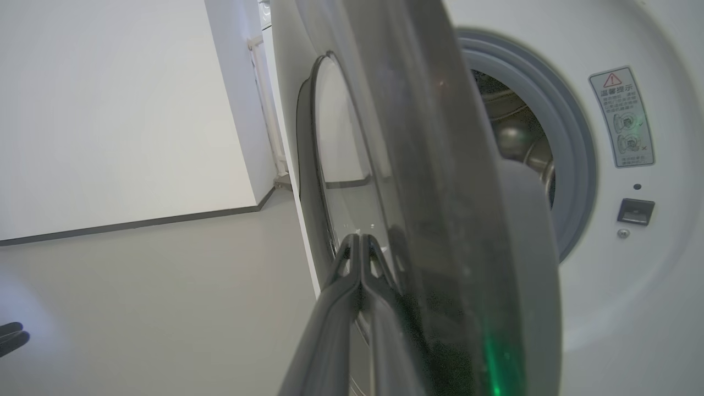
How much is the distance from the surface at 84,78 to the surface at 617,349?
A) 76.3 inches
B) 167.0 inches
C) 16.0 inches
D) 34.9 inches
-> A
Pick the nearer of the surface at 638,241 and the surface at 177,139.
A) the surface at 177,139
B) the surface at 638,241
-> B
i need the depth for the surface at 84,78
A) 147.4 inches
B) 27.3 inches
C) 84.0 inches
D) 47.9 inches
-> D
The surface at 226,235 vs the surface at 205,291: is the first one nearer the camera?
A) Yes
B) No
-> B
Need depth of the surface at 643,340 from the camera.
A) 17.8 inches
B) 8.7 inches
C) 4.2 inches
-> B
